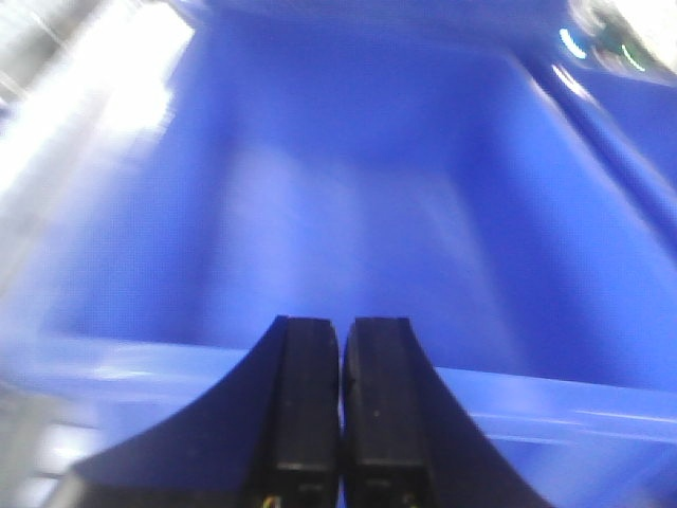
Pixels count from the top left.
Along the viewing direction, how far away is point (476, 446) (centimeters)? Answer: 7.8 cm
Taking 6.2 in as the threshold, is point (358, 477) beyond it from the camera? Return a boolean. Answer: false
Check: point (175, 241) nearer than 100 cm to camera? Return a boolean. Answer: true
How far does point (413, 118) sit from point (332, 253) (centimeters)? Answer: 20.8 cm
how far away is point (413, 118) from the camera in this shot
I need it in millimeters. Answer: 618 mm
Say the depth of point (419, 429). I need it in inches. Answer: 3.2 in
